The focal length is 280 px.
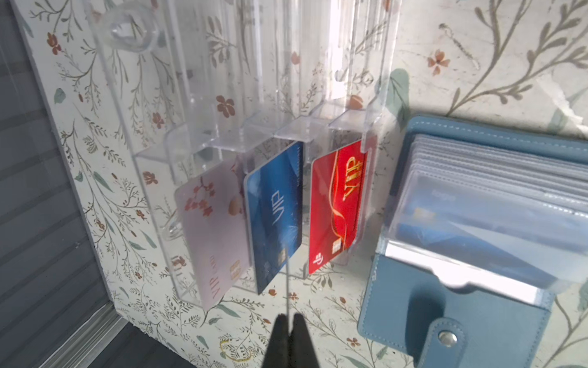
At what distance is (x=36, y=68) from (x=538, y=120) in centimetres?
43.4

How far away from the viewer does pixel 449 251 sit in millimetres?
177

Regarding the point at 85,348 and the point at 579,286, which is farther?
the point at 85,348

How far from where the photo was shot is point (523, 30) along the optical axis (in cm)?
12.9

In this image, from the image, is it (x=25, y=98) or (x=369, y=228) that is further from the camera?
(x=25, y=98)

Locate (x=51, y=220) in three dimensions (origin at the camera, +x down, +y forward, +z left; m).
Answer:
(0.051, 0.418, 0.370)

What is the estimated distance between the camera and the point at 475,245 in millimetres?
165

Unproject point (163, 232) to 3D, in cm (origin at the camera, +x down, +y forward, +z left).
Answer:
(5.6, 34.5, 16.2)

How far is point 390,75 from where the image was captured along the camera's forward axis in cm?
16.0

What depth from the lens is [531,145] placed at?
0.142 meters

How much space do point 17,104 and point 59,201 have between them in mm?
150

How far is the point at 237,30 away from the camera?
181mm

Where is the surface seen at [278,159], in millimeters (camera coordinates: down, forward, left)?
(-13, 157, 9)

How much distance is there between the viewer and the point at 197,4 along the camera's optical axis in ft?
0.601

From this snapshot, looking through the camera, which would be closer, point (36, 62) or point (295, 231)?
point (295, 231)

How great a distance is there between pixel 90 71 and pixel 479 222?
33.3 centimetres

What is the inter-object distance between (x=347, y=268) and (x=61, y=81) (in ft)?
1.106

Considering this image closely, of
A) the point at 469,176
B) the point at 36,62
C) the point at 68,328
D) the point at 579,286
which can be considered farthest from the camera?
the point at 68,328

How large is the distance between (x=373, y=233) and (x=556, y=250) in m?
0.103

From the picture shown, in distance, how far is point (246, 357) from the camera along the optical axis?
421 millimetres

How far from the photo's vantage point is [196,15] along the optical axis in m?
0.187

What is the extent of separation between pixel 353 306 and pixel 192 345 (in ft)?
1.139

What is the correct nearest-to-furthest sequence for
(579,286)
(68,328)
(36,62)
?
(579,286) < (36,62) < (68,328)
